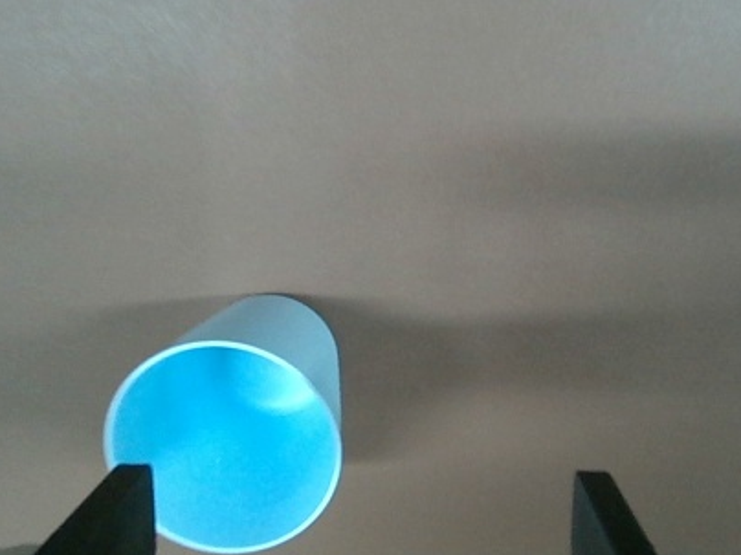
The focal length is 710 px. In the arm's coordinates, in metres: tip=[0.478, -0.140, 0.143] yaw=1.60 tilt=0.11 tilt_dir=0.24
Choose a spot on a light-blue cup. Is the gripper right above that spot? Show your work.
Light-blue cup: pixel (230, 414)
Where the gripper would land: (377, 319)
Gap right in the image ≈ -0.063 m
Gap up in the image ≈ -0.036 m
Image right, in the arm's axes = (cos(yaw), sin(yaw)) = (cos(1.60), sin(1.60)) = (-0.029, 1.000)
Image up, in the arm's axes = (-sin(yaw), cos(yaw)) = (-1.000, -0.029)
Move = gap right × image right + gap up × image up = -0.063 × (-0.029, 1.000) + (-0.036) × (-1.000, -0.029) = (0.038, -0.062) m
New position = tip + move = (0.478, -0.140) + (0.038, -0.062) = (0.516, -0.202) m
Distance to move = √(0.038² + (-0.062)²) = 0.073 m
Lined up (within 0.02 m)? 0.073 ≥ 0.02, so no
